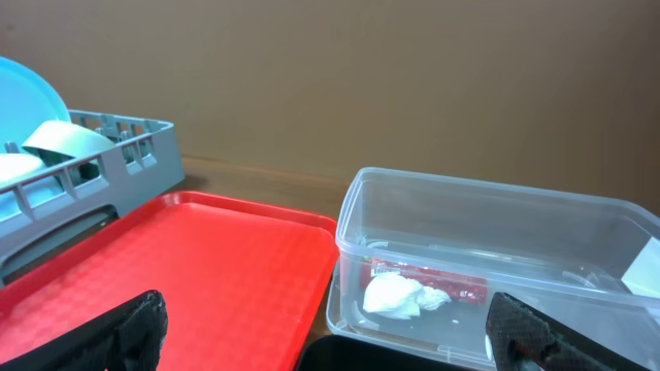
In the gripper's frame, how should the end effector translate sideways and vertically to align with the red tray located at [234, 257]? 11.4 centimeters to the left, then 17.8 centimeters down
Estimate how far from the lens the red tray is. 40.6 centimeters
